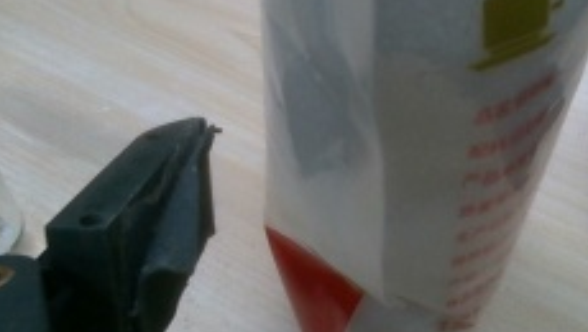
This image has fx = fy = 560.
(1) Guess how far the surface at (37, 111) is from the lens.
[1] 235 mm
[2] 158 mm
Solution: 1
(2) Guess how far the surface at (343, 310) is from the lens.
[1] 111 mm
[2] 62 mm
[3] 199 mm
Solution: 1
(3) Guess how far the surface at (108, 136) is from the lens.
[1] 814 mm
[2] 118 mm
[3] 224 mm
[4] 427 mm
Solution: 3
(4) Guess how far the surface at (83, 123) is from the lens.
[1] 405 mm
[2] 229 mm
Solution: 2
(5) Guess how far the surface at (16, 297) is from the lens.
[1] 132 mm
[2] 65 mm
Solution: 2
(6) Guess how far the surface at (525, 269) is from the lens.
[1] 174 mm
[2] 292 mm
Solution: 1
